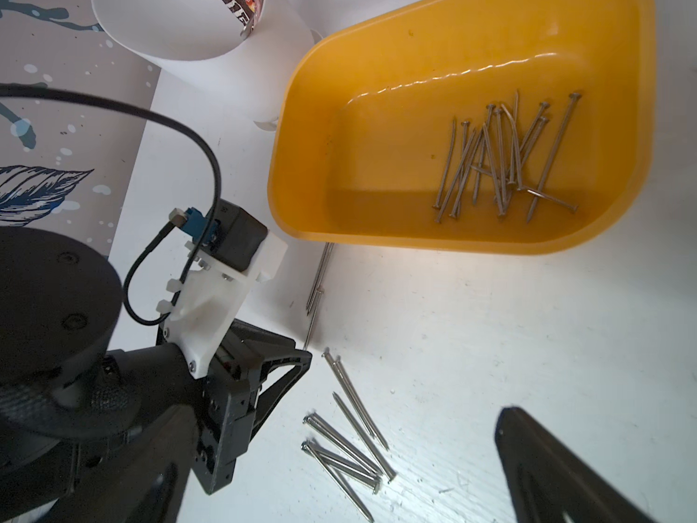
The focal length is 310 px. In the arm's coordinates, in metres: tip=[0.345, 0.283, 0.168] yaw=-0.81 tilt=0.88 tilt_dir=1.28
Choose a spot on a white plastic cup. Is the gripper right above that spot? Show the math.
White plastic cup: at (158, 7)
Spot straight below the gripper: (457, 373)
Error right in the picture ≈ -0.208 m
Error up in the picture ≈ 0.289 m
Picture right, in the arm's axes = (cos(yaw), sin(yaw)) = (cos(-0.81), sin(-0.81)) = (0.689, -0.724)
Picture up, in the arm's axes = (-sin(yaw), cos(yaw)) = (0.724, 0.689)
Move = error right × picture right + error up × picture up = -0.208 × (0.689, -0.724) + 0.289 × (0.724, 0.689) = (0.066, 0.350) m
New position = tip + move = (0.345, 0.283) + (0.066, 0.350) = (0.411, 0.633) m
Distance to move = √(0.066² + 0.350²) = 0.356 m
Lined up (within 0.02 m)? 0.356 ≥ 0.02, so no
